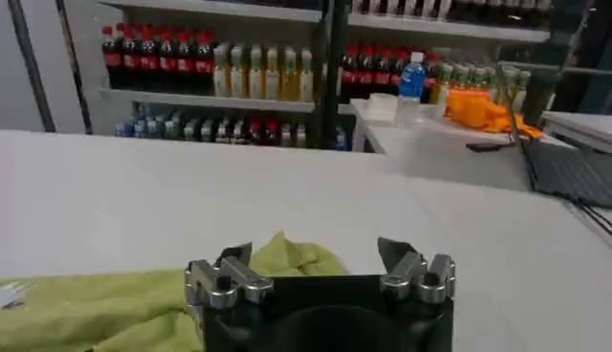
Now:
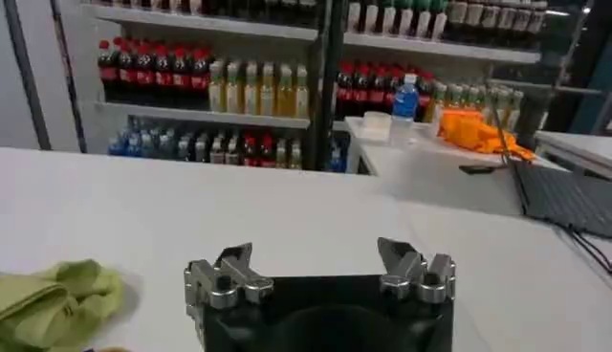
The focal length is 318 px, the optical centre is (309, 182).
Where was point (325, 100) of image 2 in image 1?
[330, 84]
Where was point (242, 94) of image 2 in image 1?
[246, 78]
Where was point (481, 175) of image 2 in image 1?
[488, 153]
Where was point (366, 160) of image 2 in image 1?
[372, 140]
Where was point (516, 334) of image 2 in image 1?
[526, 298]
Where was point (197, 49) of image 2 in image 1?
[200, 33]
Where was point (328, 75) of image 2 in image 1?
[332, 57]
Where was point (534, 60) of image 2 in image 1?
[541, 39]
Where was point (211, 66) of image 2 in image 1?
[215, 50]
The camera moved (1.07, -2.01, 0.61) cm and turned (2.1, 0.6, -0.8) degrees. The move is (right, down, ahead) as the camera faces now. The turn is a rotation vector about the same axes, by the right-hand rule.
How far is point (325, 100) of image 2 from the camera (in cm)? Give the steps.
Match in image 1: (330, 84)
Lens distortion: small
With the camera's turn undone = (330, 84) rotated by (-2.1, -0.6, 0.8) degrees = (328, 97)
Shift in x = 328 - 325 = 3 px, too small to triangulate
Depth ≈ 125.2 cm
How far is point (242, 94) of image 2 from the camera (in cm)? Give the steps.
Match in image 1: (246, 78)
Lens distortion: small
With the camera's turn undone = (246, 78) rotated by (-2.1, -0.6, 0.8) degrees = (245, 90)
Shift in y = 90 - 94 = -4 px, too small to triangulate
Depth ≈ 134.2 cm
